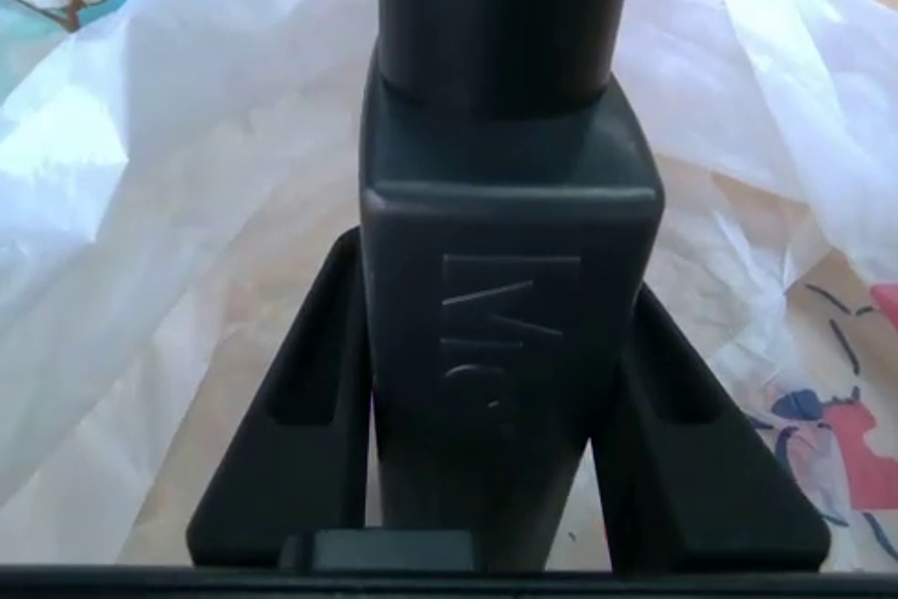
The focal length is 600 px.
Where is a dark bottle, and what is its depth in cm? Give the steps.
Position in the image: (515, 195)
Edge pixels: (364, 254), (649, 254)
Size in the image = 649 - 364 = 285 px
Physical size ≈ 3.3 cm
Depth = focal length * physical size / size in the image = 600 * 3.3 / 285 = 6.9 cm
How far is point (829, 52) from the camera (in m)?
0.167
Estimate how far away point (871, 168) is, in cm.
16.3
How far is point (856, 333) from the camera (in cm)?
15.8
